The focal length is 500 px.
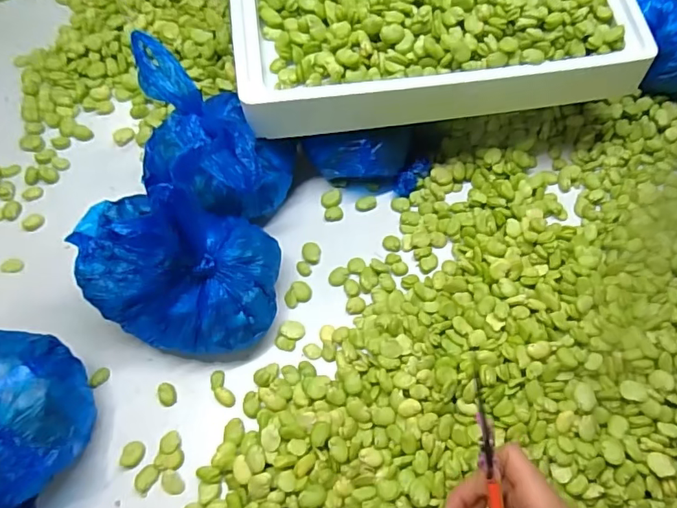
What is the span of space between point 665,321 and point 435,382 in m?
0.254

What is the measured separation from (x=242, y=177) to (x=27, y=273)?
0.278 m

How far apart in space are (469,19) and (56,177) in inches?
20.84

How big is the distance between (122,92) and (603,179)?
2.131 ft

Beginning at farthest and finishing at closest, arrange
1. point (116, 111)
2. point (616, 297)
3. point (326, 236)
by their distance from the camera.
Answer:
point (116, 111), point (326, 236), point (616, 297)

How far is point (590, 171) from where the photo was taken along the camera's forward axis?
629 mm

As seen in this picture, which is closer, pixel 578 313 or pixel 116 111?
pixel 578 313

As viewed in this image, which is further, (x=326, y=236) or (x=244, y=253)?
(x=326, y=236)

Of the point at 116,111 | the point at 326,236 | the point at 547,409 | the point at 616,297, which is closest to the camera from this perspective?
the point at 547,409

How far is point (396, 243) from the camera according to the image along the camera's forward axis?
600 mm

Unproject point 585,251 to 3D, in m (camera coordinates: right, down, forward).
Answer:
(0.290, -0.002, 0.553)

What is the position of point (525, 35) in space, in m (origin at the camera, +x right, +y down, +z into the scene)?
(0.208, -0.237, 0.547)

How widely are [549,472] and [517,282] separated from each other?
0.667 feet

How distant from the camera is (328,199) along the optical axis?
2.083 feet

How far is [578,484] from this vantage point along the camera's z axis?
43.5 cm

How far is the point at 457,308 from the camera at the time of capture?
1.790 ft

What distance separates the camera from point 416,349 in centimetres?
52.7

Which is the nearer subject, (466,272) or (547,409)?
(547,409)

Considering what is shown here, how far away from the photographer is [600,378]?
493 mm

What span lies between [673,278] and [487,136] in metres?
0.292

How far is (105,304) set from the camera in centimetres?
52.1

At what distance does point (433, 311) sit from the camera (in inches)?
21.46

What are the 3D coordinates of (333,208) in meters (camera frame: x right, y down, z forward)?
(0.000, -0.054, 0.628)
